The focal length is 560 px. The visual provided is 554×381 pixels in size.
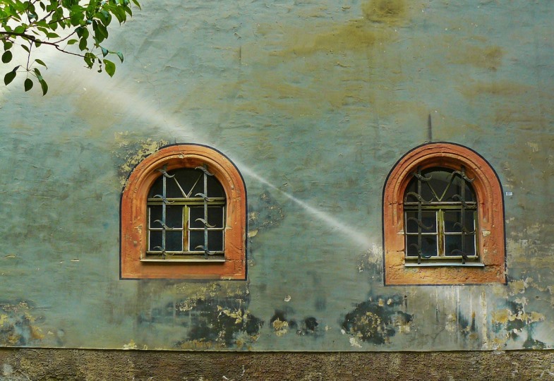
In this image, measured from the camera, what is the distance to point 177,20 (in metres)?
6.66

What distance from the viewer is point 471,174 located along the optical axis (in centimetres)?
646

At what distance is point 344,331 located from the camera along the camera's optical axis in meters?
6.29

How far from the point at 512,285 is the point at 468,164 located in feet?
4.75

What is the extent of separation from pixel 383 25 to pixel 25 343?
5573mm

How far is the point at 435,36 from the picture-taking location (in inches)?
257

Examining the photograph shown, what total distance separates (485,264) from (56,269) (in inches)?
194

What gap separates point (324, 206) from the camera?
640 centimetres

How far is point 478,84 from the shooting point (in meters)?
6.48

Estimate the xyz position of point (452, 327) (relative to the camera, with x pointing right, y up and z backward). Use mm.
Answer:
(1961, -1538, -6273)

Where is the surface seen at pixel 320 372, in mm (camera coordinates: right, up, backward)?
(490, -2037, -6277)

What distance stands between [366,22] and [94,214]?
3.90 metres

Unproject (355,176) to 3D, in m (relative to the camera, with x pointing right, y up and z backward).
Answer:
(0.90, 0.16, -6.42)

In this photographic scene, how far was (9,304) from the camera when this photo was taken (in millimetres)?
6496

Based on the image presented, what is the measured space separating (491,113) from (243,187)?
9.78 ft

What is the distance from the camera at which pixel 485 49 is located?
21.3ft

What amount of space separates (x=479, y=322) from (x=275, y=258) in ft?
7.85

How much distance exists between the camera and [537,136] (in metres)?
6.42
